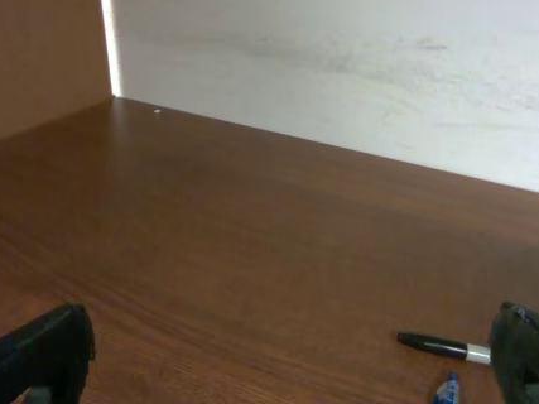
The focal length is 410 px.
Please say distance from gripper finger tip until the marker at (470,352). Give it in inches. 10.5 in
